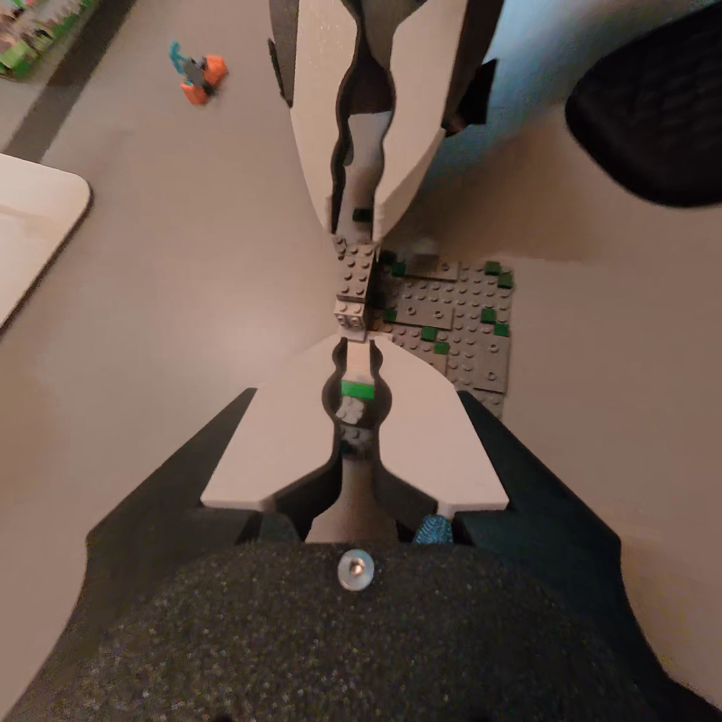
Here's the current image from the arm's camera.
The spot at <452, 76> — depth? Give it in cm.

It's about 12.4 centimetres away.

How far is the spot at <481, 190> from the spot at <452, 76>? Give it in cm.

~9.4 centimetres

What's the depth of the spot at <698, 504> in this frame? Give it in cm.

Maybe 14.6 centimetres.

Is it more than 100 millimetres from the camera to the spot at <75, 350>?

Yes

